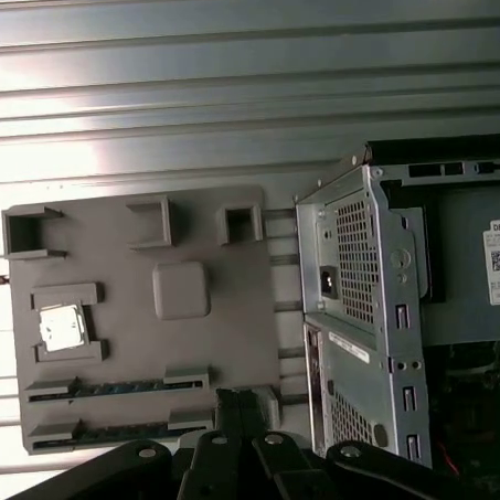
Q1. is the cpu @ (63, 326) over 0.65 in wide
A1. yes

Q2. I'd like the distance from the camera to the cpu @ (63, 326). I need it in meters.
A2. 0.35 m

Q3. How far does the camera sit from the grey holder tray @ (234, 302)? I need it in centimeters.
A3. 37 cm

